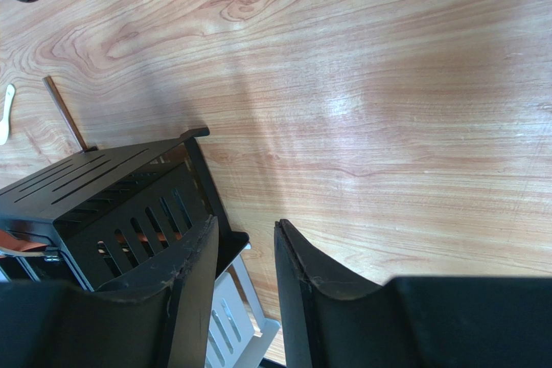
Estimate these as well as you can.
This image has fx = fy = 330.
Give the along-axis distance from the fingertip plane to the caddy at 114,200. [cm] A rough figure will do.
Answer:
4 cm
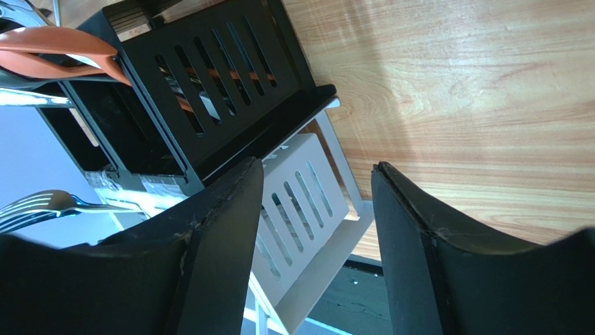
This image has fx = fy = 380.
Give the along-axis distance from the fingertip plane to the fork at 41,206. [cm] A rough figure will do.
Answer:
5 cm
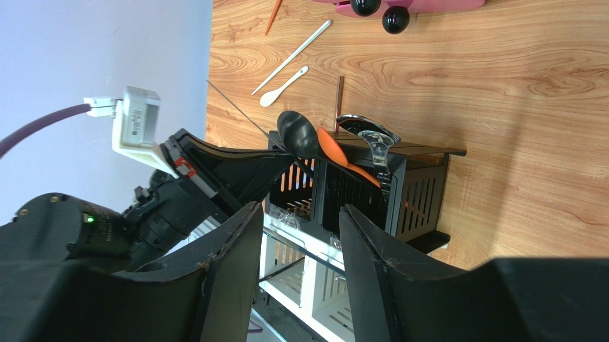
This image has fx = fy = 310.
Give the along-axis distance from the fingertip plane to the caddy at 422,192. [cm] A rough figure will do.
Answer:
10 cm
